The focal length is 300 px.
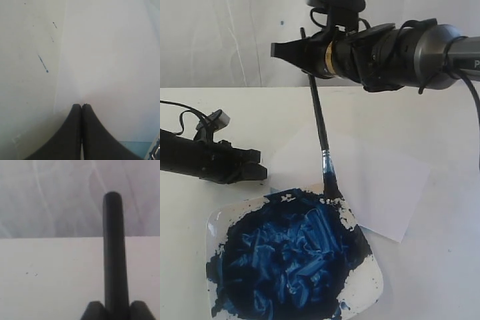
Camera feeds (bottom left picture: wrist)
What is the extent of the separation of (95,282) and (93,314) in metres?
0.333

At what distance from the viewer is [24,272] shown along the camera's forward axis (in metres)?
0.519

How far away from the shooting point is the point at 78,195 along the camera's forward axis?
597mm

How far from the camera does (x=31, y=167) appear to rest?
23.42 inches

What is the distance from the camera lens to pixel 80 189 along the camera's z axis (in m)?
0.584

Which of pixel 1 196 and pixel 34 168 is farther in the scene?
pixel 1 196

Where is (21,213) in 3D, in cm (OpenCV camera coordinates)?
(-13.4, -6.0, 71.9)

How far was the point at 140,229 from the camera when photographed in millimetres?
593

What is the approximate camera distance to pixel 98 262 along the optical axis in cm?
46.1

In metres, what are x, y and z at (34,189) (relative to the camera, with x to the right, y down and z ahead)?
(-0.092, -0.104, 0.638)

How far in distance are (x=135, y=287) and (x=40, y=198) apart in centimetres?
33.3

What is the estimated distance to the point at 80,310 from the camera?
410 mm

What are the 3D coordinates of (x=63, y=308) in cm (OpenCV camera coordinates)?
(-2.3, 9.5, 42.6)

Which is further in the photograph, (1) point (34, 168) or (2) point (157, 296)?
(1) point (34, 168)

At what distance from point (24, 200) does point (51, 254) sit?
0.204 m

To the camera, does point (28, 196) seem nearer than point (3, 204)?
Yes

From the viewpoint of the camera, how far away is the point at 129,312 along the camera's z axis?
0.105m

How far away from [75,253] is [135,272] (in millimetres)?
122

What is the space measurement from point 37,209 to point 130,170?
25.7cm

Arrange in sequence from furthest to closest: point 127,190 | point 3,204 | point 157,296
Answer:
point 3,204
point 127,190
point 157,296

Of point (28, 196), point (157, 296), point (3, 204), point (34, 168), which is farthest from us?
point (3, 204)

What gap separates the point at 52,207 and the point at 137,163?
23.1 centimetres

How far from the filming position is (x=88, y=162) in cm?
52.7
